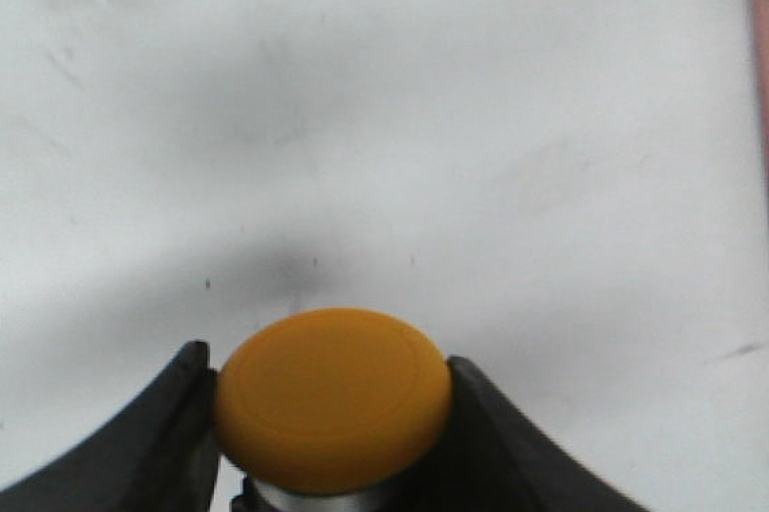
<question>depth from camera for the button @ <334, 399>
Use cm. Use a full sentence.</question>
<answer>From where the picture was taken, the button @ <334, 399> is about 10.5 cm away.</answer>
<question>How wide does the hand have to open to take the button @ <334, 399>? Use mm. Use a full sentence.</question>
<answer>The button @ <334, 399> has a width of 38 mm.</answer>
